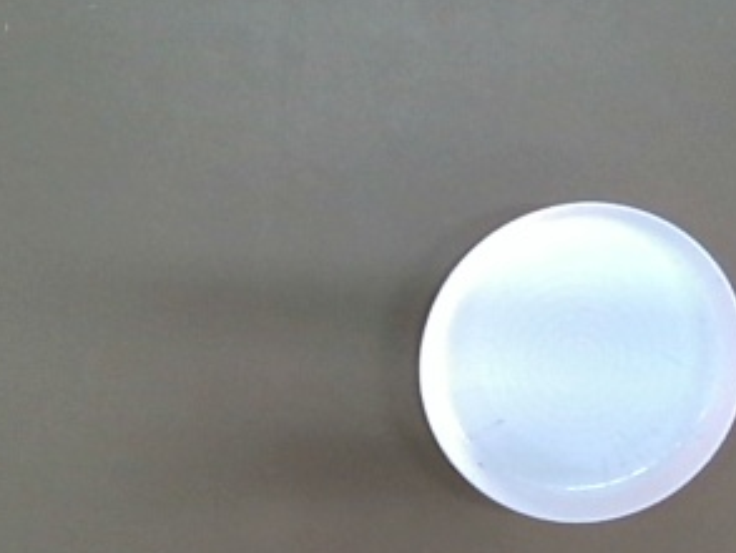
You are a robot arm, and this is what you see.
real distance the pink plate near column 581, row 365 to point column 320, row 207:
17.5 cm
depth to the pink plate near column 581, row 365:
55.6 cm
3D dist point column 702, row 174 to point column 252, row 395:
28.6 cm
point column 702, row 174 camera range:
54.4 cm
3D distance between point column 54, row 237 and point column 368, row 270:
17.8 cm
